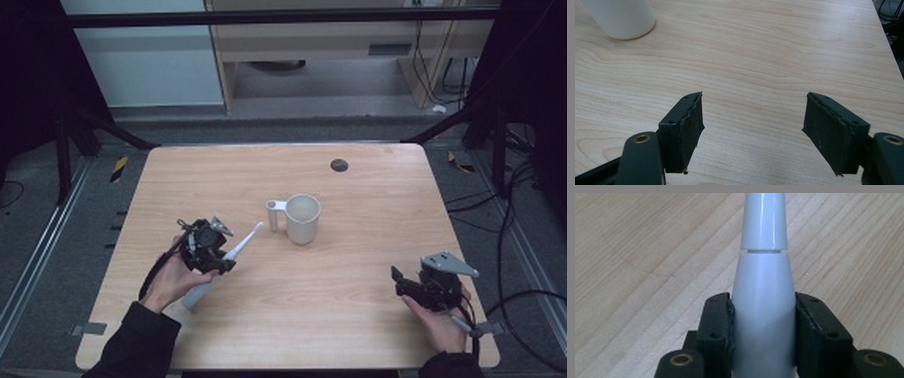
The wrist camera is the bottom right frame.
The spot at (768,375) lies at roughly 0.093 meters from the camera.
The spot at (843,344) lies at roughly 0.074 meters from the camera.
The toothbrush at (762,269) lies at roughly 0.093 meters from the camera.
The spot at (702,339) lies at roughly 0.074 meters from the camera.
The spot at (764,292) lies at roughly 0.093 meters from the camera.
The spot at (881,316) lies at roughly 0.158 meters from the camera.
